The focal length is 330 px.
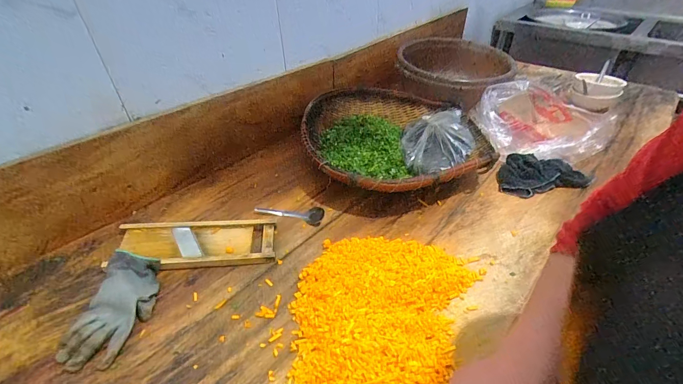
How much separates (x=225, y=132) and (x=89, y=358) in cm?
52.3

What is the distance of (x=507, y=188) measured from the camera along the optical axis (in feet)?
2.672

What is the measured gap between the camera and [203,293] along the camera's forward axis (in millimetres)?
584

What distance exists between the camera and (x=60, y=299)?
55.0 cm

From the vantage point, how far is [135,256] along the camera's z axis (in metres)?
0.585

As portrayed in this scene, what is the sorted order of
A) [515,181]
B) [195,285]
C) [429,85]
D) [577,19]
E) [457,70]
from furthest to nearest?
[577,19] → [457,70] → [429,85] → [515,181] → [195,285]

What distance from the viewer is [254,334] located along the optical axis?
52.6cm

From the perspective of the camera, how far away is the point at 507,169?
87.2 cm

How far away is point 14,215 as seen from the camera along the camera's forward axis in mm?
560

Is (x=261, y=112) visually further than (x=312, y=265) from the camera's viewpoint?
Yes

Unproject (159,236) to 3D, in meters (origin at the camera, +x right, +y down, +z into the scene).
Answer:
(-0.359, 0.087, 0.649)

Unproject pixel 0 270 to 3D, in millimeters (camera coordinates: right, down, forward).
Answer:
(-599, 138, 577)

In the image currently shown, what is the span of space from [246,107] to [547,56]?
188.2cm

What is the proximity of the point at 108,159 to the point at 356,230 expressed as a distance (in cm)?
50.2

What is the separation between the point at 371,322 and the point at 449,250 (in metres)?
0.248

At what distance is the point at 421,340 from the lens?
0.491 m

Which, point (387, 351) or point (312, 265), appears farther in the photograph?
point (312, 265)

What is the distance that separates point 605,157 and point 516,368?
851mm

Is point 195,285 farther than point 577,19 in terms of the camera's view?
No

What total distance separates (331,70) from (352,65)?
110 millimetres

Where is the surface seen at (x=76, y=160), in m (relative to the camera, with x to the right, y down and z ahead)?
(-0.467, -0.055, 0.578)

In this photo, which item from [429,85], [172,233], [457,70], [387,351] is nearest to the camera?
[387,351]

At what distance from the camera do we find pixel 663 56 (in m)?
1.609
